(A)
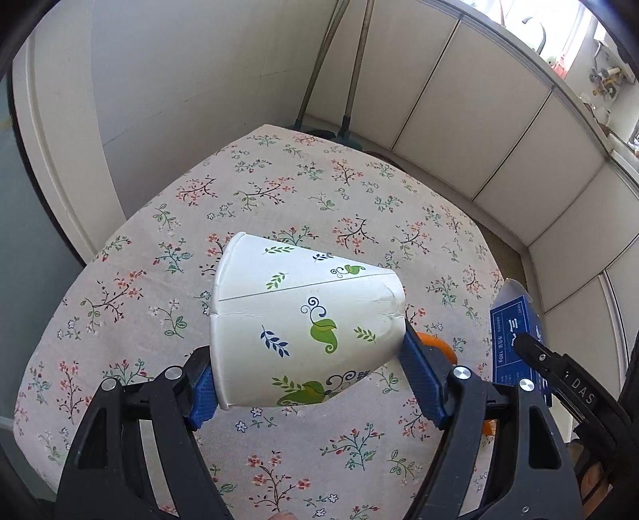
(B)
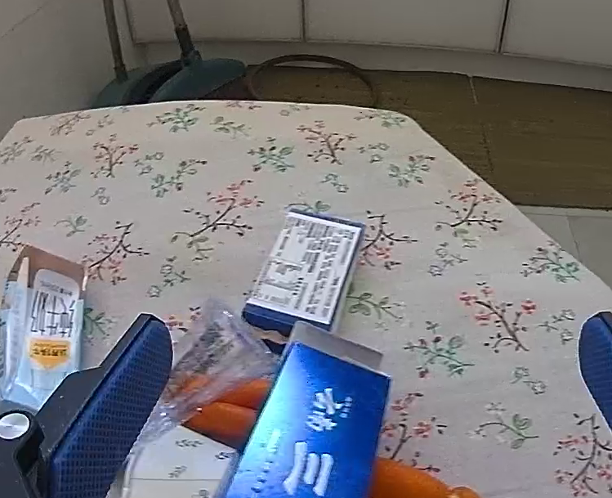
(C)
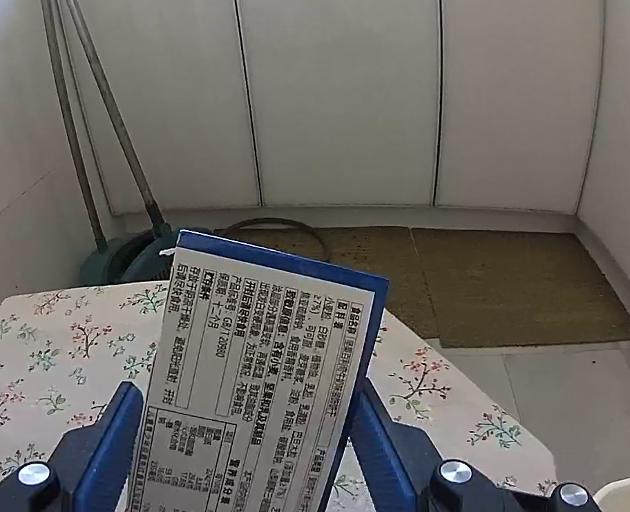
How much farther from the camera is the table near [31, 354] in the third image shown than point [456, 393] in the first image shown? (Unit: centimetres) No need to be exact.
30

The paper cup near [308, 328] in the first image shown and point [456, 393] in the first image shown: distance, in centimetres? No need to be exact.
6

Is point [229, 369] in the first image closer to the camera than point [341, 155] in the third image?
Yes.

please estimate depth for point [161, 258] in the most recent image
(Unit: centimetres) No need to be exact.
76

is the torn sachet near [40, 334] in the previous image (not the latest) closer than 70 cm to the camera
Yes.

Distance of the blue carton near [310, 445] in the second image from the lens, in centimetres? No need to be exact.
21

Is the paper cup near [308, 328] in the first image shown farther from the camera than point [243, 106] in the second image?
No.

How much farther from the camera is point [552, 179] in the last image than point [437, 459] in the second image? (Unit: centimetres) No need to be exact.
64

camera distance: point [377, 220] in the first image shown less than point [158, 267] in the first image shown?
No.

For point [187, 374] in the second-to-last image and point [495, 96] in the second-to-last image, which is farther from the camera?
point [495, 96] in the second-to-last image

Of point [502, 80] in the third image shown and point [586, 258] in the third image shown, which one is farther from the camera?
point [586, 258] in the third image shown

